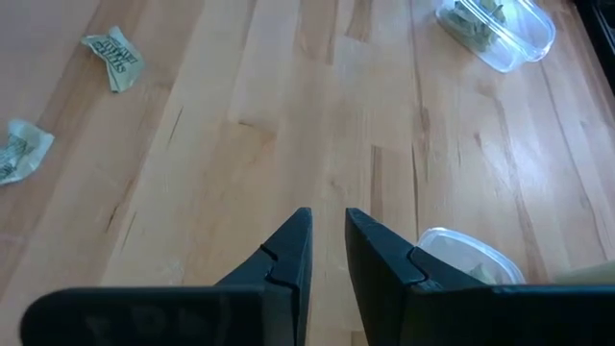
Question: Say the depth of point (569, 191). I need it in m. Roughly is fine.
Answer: 0.35 m.

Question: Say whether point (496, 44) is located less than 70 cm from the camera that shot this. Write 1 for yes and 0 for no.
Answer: 1

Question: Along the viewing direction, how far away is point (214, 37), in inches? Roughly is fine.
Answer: 11 in.

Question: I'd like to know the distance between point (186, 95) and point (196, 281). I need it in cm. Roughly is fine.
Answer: 14 cm.

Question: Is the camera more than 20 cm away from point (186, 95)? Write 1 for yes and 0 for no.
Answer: 1

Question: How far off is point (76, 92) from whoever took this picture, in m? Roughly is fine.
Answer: 0.23 m.

